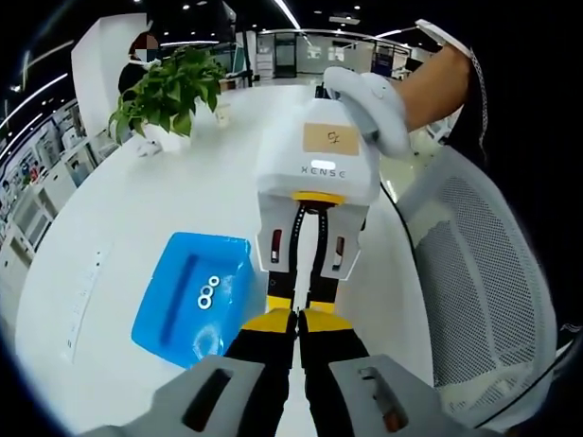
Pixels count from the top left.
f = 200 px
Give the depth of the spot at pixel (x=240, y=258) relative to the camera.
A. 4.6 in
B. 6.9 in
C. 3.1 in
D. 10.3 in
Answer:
D. 10.3 in
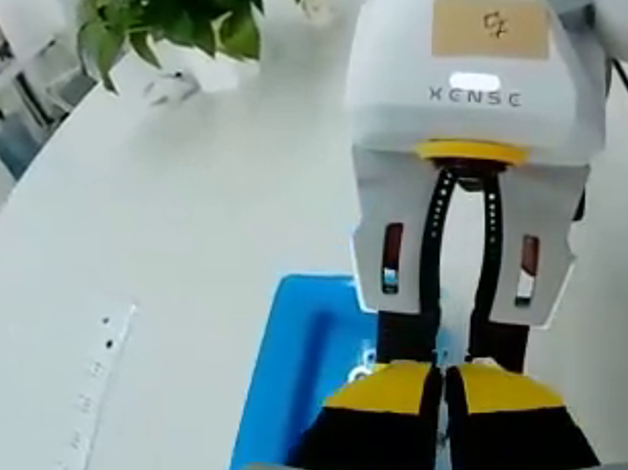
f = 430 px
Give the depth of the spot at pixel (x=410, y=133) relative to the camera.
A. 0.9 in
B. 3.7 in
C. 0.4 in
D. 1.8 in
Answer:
B. 3.7 in
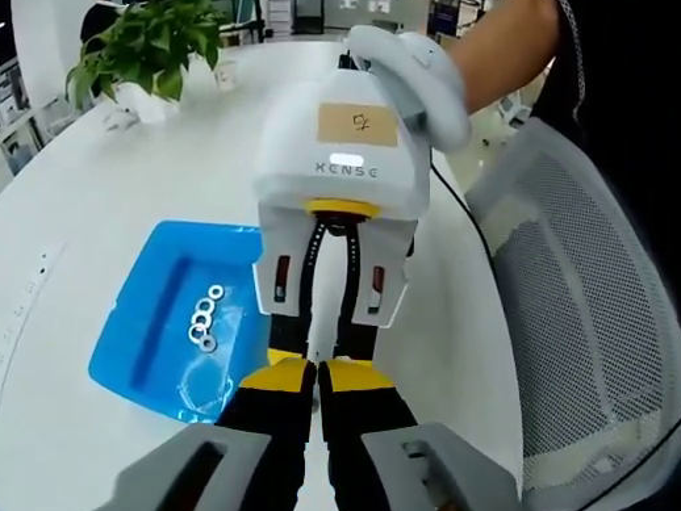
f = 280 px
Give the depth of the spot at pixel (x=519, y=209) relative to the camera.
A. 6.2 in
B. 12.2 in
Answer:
B. 12.2 in
